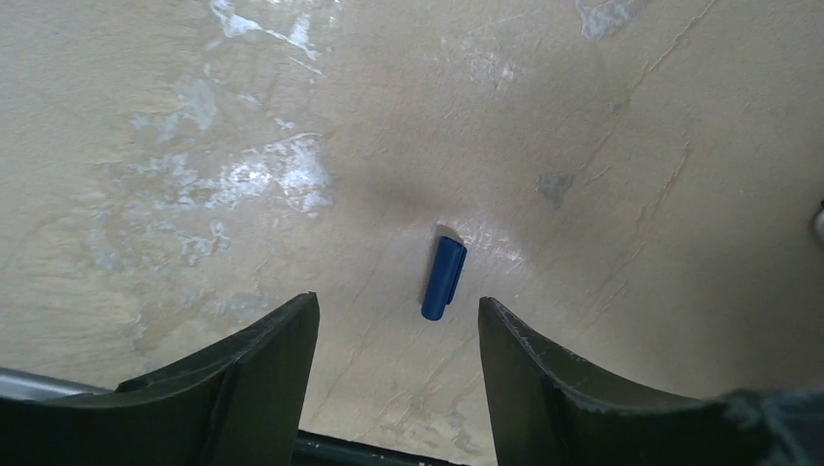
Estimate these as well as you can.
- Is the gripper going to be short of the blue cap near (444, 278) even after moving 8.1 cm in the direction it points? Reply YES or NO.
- NO
